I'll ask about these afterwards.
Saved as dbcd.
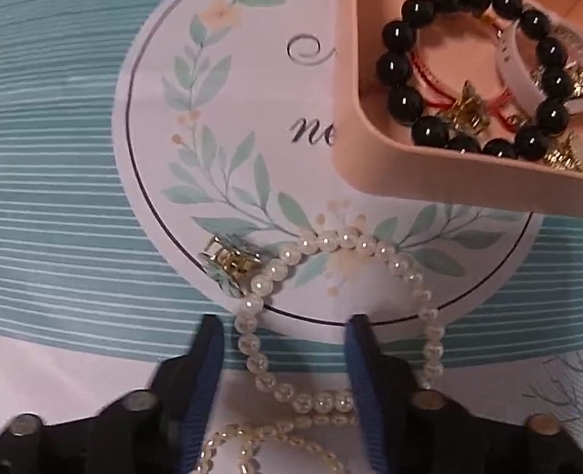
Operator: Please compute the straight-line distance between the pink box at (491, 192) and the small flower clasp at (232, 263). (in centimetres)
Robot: Roughly 9.9 centimetres in a straight line.
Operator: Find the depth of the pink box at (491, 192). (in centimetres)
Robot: Roughly 13.6 centimetres from the viewpoint.
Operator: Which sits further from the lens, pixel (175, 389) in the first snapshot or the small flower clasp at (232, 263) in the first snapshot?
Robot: the small flower clasp at (232, 263) in the first snapshot
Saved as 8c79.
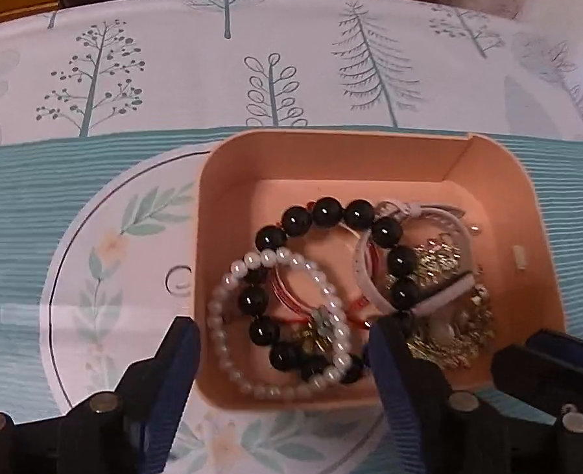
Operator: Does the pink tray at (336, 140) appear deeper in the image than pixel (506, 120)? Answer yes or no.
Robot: no
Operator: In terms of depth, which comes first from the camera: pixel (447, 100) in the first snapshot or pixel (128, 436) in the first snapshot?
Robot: Pixel (128, 436) in the first snapshot is closer.
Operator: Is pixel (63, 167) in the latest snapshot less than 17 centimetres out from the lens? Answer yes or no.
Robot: no
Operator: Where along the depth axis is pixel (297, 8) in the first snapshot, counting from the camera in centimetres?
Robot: Roughly 16.8 centimetres.
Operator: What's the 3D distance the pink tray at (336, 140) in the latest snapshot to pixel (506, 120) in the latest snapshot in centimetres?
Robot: They're about 17.3 centimetres apart.
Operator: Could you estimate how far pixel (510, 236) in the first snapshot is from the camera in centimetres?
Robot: About 15.3 centimetres.
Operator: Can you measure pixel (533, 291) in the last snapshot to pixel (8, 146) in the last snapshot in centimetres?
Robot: They're about 34.5 centimetres apart.
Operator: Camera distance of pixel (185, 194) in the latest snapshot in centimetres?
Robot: About 22.3 centimetres.
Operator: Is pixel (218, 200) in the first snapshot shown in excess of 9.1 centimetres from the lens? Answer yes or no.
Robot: yes
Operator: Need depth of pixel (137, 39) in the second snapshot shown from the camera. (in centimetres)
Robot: Depth: 27.0 centimetres.
